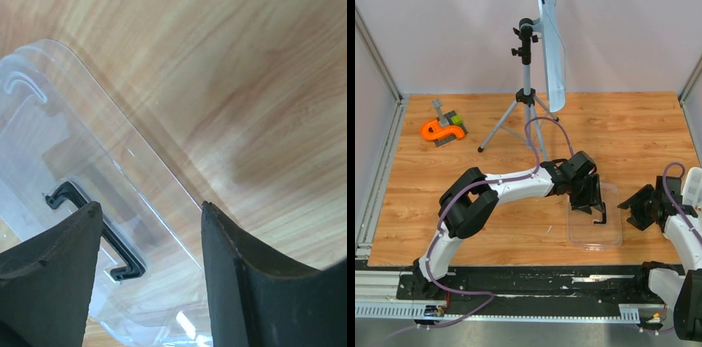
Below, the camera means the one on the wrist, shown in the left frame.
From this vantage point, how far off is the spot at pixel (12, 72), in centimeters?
19.2

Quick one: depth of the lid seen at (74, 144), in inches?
7.9

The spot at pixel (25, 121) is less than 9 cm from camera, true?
no

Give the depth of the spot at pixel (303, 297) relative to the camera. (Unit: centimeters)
4.3

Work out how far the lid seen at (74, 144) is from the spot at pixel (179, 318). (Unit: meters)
0.161

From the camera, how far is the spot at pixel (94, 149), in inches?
7.6

